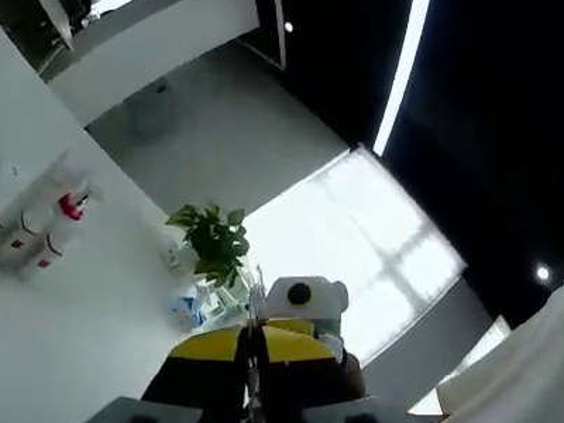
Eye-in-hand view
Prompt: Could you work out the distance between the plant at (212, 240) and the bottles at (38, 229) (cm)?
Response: 86.6

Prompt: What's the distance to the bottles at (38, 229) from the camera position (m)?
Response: 0.270

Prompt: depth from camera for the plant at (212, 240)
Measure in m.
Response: 1.132

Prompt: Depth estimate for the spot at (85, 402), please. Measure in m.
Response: 0.261

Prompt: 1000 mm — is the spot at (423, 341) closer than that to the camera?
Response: No

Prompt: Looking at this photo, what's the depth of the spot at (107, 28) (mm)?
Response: 1984

